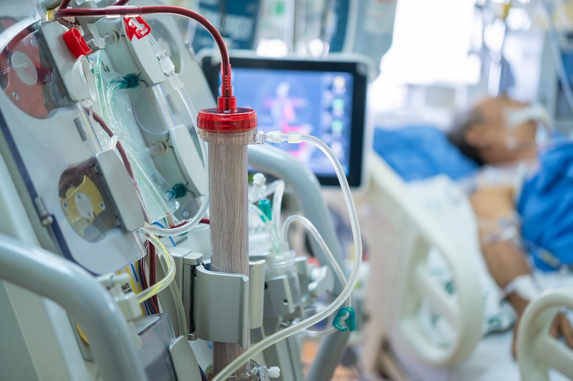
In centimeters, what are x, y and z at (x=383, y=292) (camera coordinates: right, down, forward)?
(38, 40, 205)

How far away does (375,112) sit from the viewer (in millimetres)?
3568

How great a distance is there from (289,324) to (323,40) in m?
1.49

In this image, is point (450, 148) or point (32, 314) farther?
point (450, 148)

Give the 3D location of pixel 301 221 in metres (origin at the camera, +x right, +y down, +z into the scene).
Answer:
(0.02, 0.05, 0.78)

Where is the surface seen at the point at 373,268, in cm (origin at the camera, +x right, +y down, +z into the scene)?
(36, 32, 215)

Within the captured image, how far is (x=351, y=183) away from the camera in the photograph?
164 cm

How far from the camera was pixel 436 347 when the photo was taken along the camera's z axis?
1829mm

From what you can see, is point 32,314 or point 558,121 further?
point 558,121

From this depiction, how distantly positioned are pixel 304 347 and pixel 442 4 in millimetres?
2376

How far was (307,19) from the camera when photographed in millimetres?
2248

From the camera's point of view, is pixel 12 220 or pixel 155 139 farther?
pixel 155 139

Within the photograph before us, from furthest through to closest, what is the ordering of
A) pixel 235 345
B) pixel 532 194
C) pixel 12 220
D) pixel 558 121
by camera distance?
pixel 558 121 → pixel 532 194 → pixel 235 345 → pixel 12 220

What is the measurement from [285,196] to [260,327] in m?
1.20

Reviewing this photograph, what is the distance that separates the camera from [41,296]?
487 mm

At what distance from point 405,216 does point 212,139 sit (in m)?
1.43

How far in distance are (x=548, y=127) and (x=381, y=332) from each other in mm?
1553

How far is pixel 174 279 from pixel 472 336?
1161 millimetres

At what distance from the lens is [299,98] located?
5.51 feet

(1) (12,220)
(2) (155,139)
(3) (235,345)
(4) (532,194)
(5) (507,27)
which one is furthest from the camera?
(5) (507,27)

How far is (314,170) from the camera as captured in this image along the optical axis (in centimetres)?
169

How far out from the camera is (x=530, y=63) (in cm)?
335

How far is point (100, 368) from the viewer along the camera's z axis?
1.62 feet
